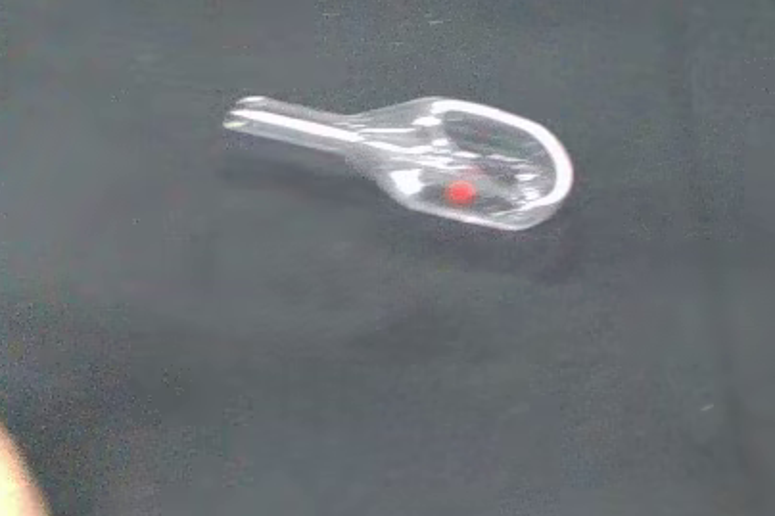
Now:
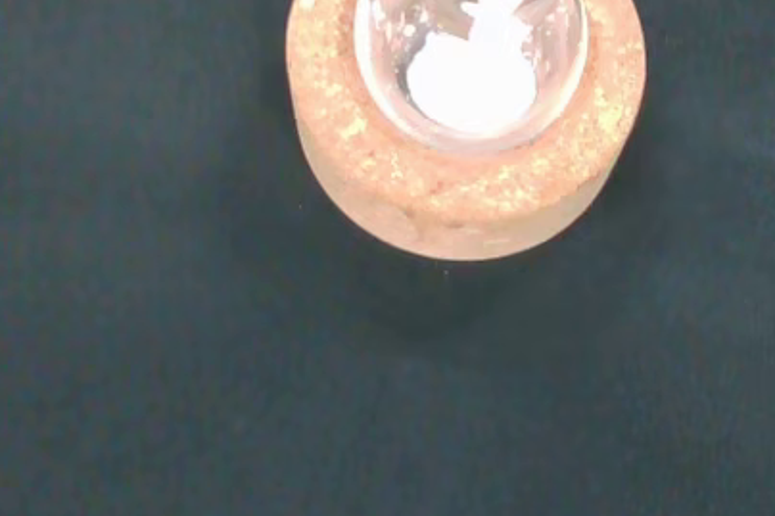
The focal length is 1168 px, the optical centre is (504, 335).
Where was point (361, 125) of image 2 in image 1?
out of view
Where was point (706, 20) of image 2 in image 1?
[136, 434]
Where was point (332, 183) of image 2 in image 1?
out of view
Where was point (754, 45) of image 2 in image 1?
[184, 448]
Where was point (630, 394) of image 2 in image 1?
out of view
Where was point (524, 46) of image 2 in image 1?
out of view
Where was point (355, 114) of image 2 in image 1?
out of view
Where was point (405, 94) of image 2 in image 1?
out of view
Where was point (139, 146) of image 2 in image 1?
out of view
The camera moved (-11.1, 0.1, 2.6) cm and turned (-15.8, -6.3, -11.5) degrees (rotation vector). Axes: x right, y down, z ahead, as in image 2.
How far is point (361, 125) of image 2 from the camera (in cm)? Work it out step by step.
Match in image 1: out of view, so can't triangulate
Estimated depth ≈ 24.7 cm
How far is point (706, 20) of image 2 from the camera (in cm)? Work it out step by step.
Match in image 1: (136, 434)
Lens distortion: small
Corrected for the turn = (136, 434) rotated by (15.8, 6.3, 11.5) degrees = (286, 50)
Disparity in x = 286 - 706 = -420 px
Pixels from centre = 286 - 504 = -218 px
Depth = (focal length × move right - pixels from centre × move ahead) / disparity = (1168 × (-11.1) - (-218) × 2.6) / (-420) = (-12964.8 - (-566.8)) / (-420) = -12398 / (-420) = 29.5 cm
